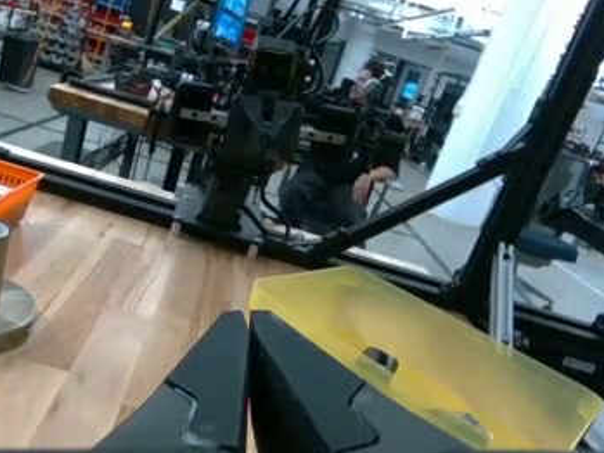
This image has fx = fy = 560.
depth of the spot at (x=243, y=355) (meters):
0.082
depth at the spot at (x=379, y=7) (meters):
4.161
distance camera to the spot at (x=521, y=75) (meters):
3.873
farther from camera (the spot at (x=85, y=348) vs the spot at (x=80, y=408)):
spot at (x=85, y=348)
the spot at (x=456, y=0) depth (meters):
4.037
the spot at (x=85, y=348) to the spot at (x=80, y=408) dist (meters):
0.071
